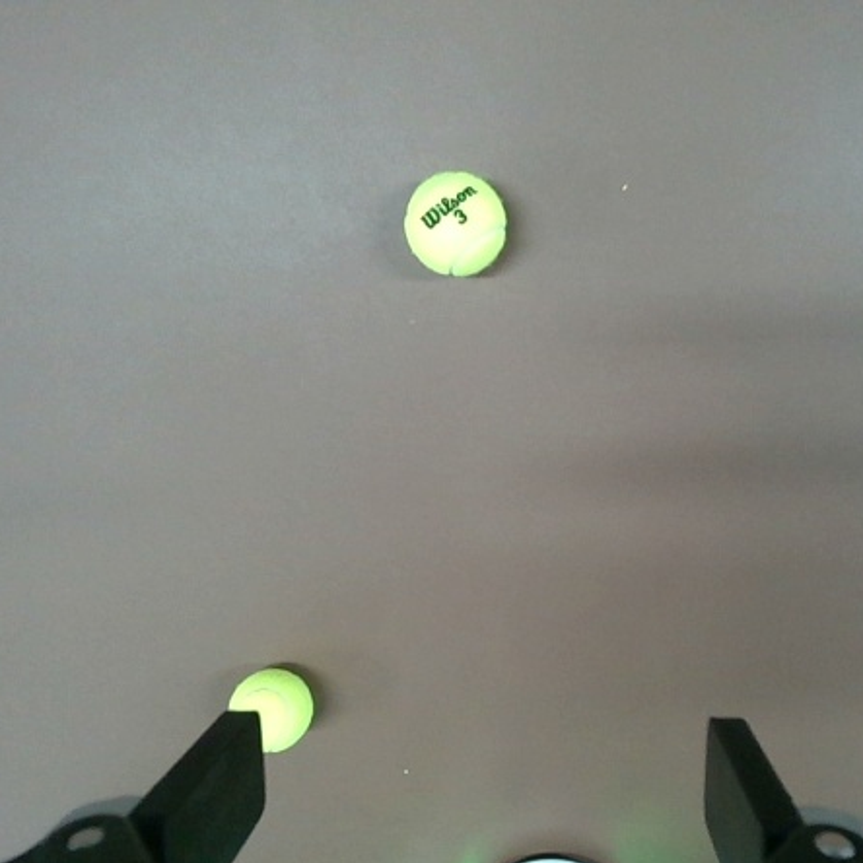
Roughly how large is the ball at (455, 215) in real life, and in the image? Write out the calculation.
Actual size ≈ 6.6 cm
Edges: (455, 172), (455, 275)
Apparent size = 275 - 172 = 103 px
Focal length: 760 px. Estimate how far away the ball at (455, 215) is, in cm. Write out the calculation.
Depth = focal length · actual size / apparent size = 760 · 6.6 / 103 = 48.7 cm
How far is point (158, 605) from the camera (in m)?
0.632
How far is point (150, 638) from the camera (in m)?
0.641
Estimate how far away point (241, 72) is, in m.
0.516
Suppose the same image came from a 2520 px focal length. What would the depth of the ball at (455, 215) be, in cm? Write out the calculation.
Depth = focal length · actual size / apparent size = 2520 · 6.6 / 103 = 161.5 cm
